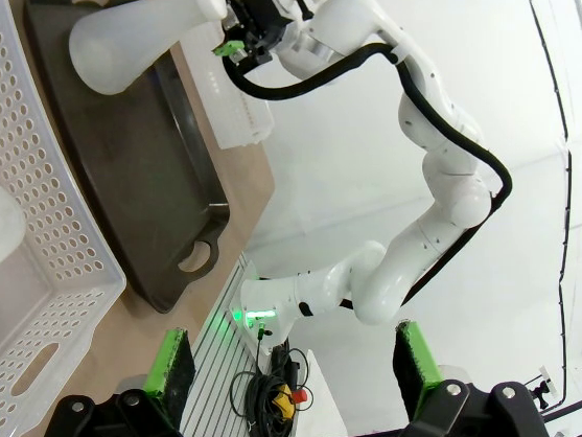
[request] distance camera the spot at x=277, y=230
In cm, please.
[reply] approx. 190.9cm
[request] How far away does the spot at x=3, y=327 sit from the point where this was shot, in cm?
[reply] approx. 21.6cm
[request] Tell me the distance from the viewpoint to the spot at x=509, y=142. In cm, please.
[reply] approx. 161.6cm
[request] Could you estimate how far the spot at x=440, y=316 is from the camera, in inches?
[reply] approx. 79.5in
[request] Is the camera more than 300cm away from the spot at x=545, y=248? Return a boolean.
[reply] false
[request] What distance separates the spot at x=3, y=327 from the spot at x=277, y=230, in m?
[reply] approx. 1.700m
